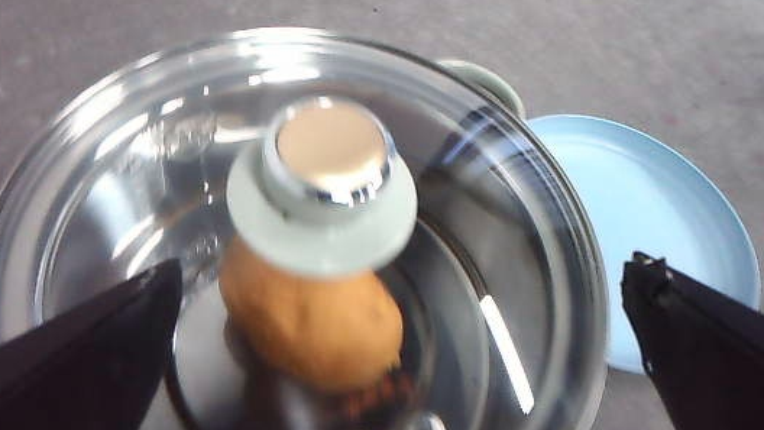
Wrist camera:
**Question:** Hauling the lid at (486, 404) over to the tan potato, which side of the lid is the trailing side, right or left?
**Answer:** right

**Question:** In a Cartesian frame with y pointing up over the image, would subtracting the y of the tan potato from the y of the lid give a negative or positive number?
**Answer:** negative

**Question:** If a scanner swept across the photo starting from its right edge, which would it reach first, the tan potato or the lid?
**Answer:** the lid

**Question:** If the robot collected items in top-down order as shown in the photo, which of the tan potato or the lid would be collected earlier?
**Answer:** the tan potato

